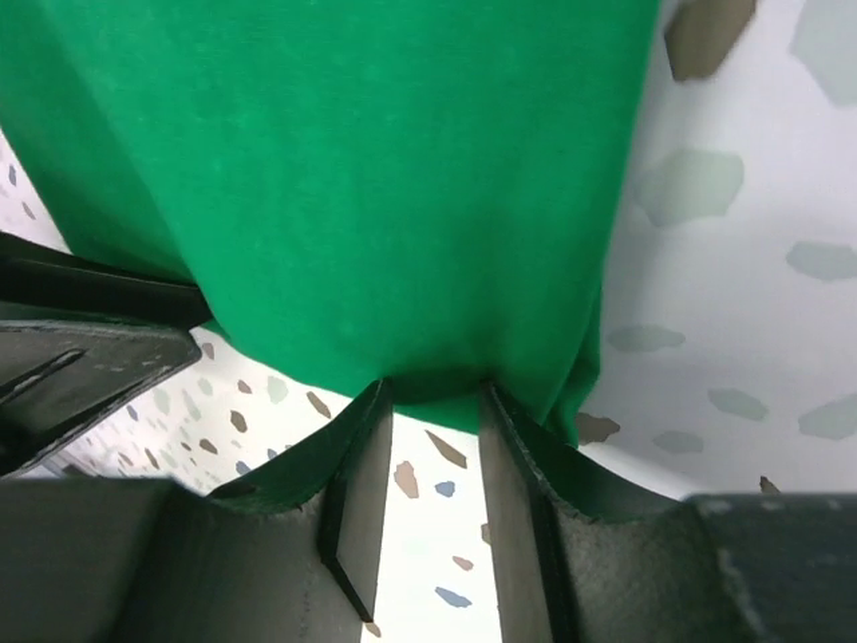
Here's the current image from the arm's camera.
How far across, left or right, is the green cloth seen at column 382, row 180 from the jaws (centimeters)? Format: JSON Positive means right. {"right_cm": -1.2}
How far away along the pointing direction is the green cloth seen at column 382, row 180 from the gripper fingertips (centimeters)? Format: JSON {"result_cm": 2.1}
